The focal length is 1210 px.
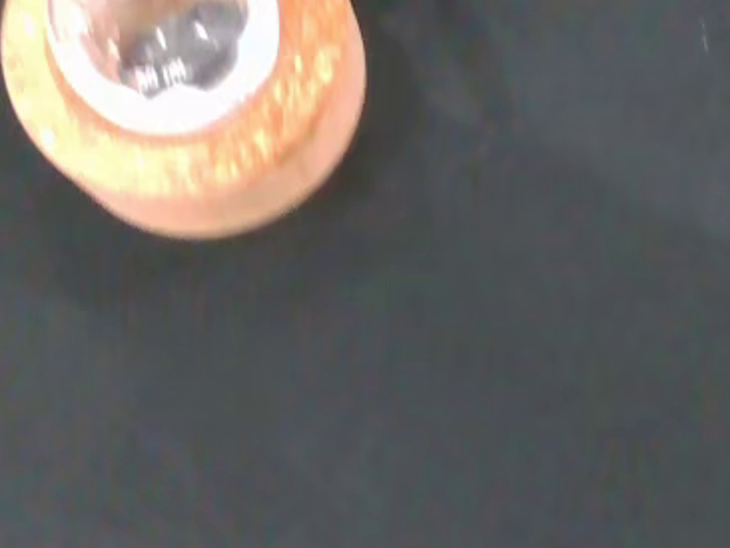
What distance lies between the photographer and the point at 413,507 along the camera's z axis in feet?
0.900

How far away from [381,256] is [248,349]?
0.127 feet

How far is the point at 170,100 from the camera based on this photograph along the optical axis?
26.5cm

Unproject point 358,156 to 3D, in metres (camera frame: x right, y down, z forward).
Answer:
(-0.002, -0.029, 0.297)

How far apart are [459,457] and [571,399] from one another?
29 millimetres

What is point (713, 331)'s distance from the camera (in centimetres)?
27.5

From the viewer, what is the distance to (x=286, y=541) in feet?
0.907

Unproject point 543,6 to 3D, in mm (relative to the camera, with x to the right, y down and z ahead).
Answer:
(44, -66, 300)

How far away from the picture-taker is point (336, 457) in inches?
11.00

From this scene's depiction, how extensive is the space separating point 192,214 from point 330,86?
0.144 ft

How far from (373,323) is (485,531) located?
0.054m

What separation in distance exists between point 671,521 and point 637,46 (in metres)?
0.113

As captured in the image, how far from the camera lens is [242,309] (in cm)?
29.1

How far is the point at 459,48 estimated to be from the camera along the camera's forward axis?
30.0 centimetres

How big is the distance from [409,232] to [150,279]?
0.064 m

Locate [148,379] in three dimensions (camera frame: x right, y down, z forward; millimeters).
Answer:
(-51, 25, 290)

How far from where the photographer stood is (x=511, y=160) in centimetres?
29.2

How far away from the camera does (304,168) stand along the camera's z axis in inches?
11.13
